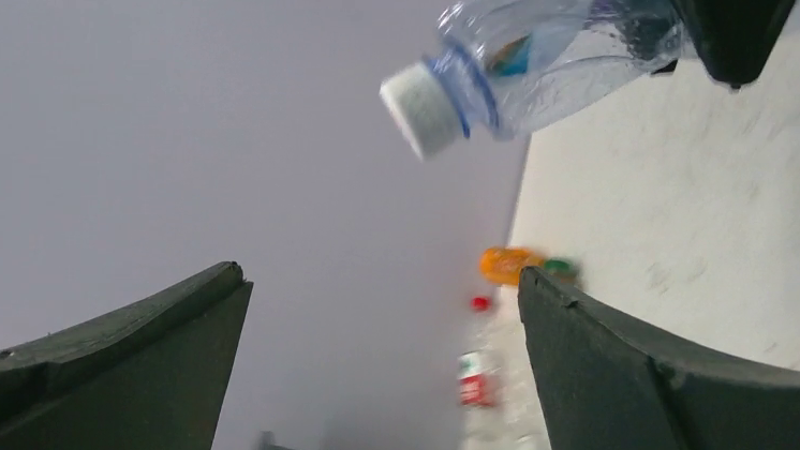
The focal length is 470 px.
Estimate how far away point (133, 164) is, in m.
0.66
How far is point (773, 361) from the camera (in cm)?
37.2
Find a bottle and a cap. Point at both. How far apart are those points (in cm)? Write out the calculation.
Bottle: at (503, 261), depth ≈ 72.1 cm
Cap: at (412, 91), depth ≈ 15.0 cm
Gap across the image ≈ 19.4 cm
Depth gap = 72.1 - 15.0 = 57.1 cm
Total distance = √(gap across the image² + depth gap²) = √(19.4² + 57.1²) = 60.3 cm
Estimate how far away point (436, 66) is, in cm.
15.2
